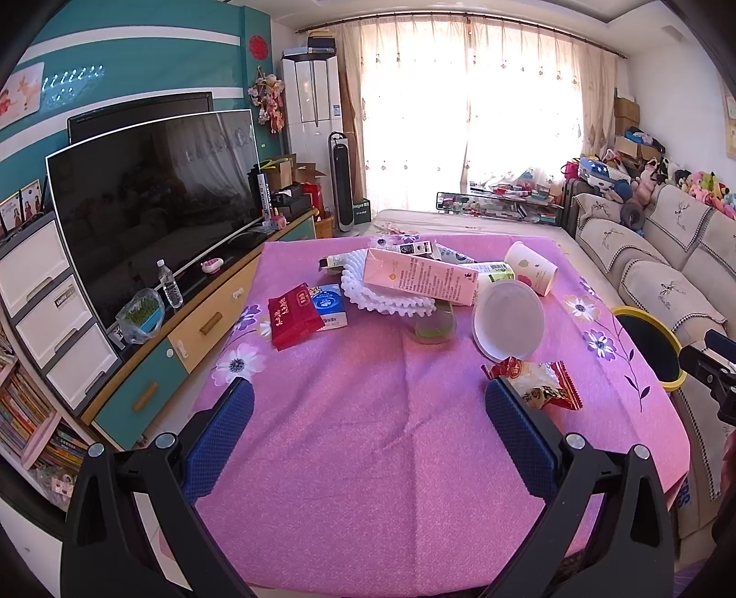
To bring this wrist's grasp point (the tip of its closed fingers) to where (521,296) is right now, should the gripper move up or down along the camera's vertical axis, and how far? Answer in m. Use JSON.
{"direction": "up", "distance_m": 0.043}

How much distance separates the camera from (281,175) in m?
1.831

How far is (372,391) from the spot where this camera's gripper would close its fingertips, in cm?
16.6

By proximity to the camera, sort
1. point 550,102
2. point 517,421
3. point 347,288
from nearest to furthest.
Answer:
1. point 517,421
2. point 347,288
3. point 550,102

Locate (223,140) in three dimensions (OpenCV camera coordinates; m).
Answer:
(-0.903, -1.040, 1.421)

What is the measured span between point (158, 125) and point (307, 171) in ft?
4.383

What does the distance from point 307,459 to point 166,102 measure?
178.2 cm

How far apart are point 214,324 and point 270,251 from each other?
89.1 cm

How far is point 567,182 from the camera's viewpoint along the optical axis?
6.650ft

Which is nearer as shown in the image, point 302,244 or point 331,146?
point 302,244

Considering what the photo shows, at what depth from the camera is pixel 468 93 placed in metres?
2.050

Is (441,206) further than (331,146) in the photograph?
Yes

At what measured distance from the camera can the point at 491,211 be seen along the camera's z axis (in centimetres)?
235.8

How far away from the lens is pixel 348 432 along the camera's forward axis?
0.247 meters

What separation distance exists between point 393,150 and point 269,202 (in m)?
1.481

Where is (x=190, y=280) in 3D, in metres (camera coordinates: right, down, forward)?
(-0.895, -0.114, 1.250)

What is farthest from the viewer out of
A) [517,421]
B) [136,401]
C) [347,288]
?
[136,401]

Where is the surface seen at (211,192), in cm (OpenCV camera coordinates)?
(-93.7, -67.4, 145.7)

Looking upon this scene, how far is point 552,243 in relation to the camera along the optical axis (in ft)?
1.725

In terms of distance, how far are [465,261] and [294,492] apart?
42.9 cm

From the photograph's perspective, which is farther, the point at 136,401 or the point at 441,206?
the point at 441,206

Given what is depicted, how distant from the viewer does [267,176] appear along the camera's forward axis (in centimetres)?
181.6

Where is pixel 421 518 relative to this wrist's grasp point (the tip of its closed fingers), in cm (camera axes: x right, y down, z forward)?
(4.4, 13.4, 4.1)

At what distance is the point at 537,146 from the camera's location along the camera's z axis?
2.126 meters

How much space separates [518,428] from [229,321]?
1.488 metres

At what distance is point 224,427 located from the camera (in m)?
0.081

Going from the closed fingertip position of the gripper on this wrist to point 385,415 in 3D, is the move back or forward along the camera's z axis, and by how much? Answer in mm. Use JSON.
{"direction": "forward", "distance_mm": 130}
